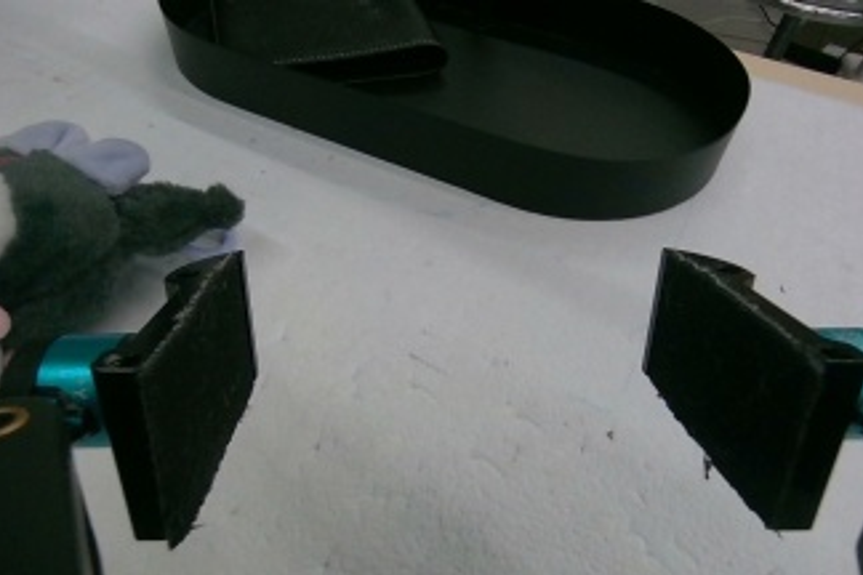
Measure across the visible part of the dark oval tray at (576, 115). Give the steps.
True span ≈ 22.6 cm
Edges: (243, 109), (744, 109)
Span in the image = 744 − 243 = 501 px
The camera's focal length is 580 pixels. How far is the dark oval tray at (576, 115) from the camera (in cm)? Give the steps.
Distance = focal length × true span / span in the image = 580 × 22.6 / 501 = 26.2 cm
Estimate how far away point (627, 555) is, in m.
0.15
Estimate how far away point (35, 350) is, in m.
0.09
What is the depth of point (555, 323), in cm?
20.0
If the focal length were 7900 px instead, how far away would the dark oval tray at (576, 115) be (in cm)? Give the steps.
Distance = focal length × true span / span in the image = 7900 × 22.6 / 501 = 356.4 cm
